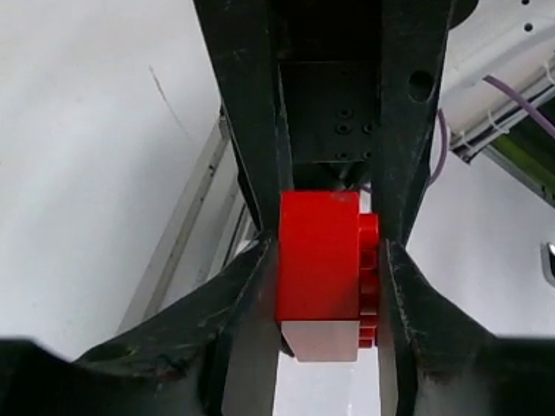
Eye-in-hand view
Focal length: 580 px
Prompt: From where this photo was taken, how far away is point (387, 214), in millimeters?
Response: 167 mm, roughly.

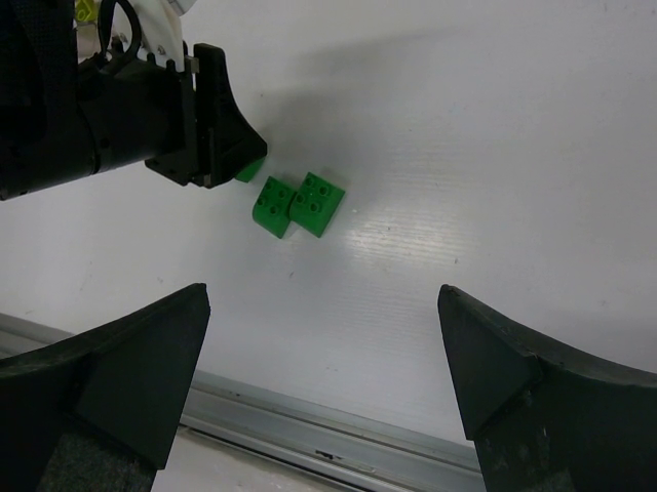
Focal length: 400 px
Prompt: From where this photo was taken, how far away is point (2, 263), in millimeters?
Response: 563 mm, roughly.

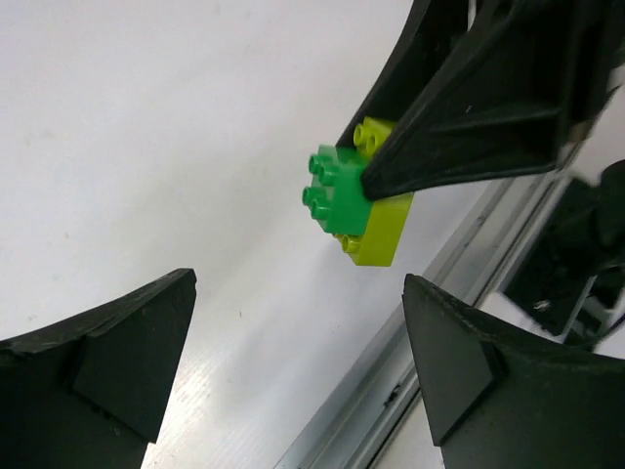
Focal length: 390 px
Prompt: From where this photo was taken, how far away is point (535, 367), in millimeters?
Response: 61 mm, roughly.

